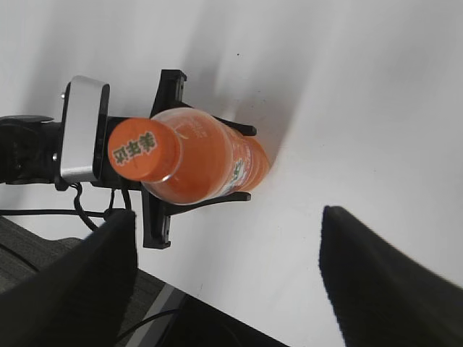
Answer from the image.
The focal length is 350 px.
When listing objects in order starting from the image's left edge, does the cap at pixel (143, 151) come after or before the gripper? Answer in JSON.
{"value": "before"}
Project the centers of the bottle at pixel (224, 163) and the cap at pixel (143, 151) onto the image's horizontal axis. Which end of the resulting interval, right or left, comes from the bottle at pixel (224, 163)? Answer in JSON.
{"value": "right"}
